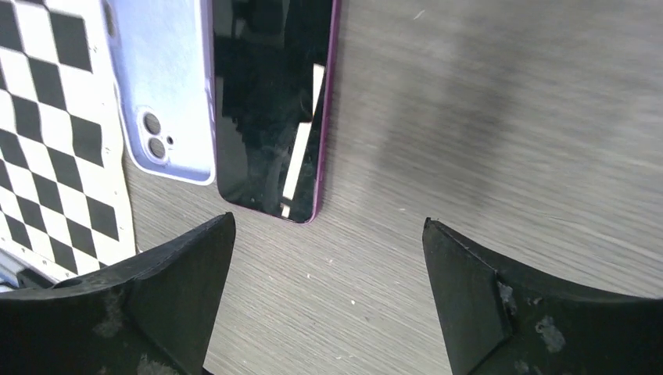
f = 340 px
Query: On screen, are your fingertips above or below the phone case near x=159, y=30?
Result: below
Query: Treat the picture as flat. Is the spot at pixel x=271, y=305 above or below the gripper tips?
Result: below
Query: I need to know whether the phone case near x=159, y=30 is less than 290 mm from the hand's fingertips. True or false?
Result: true
